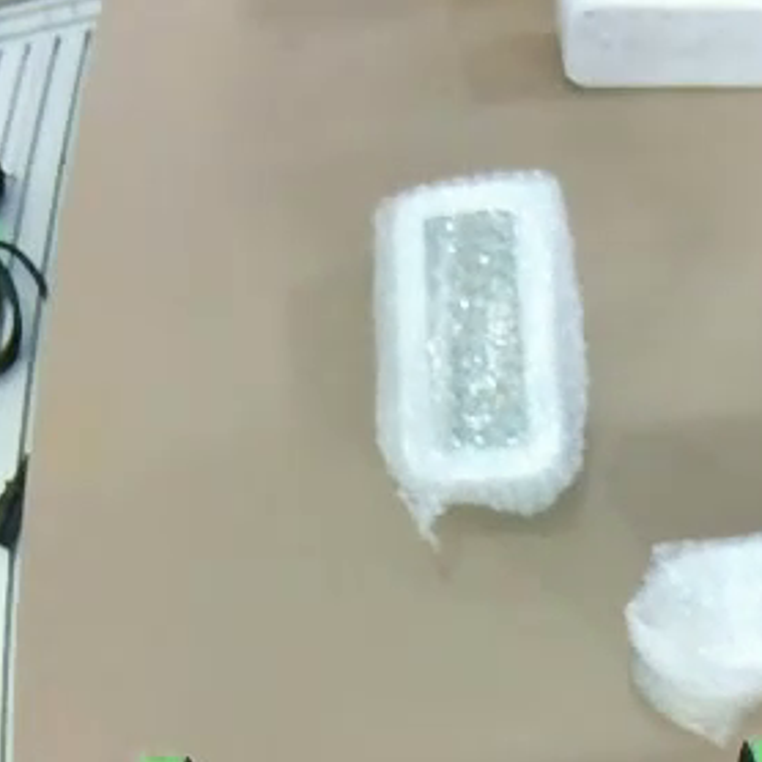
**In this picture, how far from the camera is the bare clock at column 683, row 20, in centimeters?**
48.1 cm.

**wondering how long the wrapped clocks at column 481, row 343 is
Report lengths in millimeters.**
147 mm.

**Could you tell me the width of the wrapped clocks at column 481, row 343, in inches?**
3.5 in.

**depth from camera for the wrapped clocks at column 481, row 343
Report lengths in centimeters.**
42.2 cm.

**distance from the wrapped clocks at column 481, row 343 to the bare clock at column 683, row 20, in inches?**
8.9 in.

